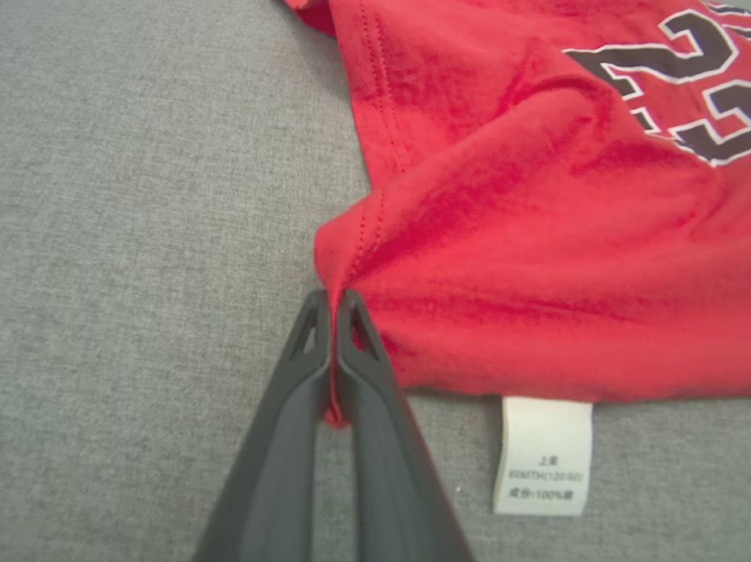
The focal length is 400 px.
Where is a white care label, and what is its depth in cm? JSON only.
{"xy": [542, 455], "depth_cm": 10.4}
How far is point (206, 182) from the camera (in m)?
0.138
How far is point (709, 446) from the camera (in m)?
0.117
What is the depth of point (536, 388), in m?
0.116
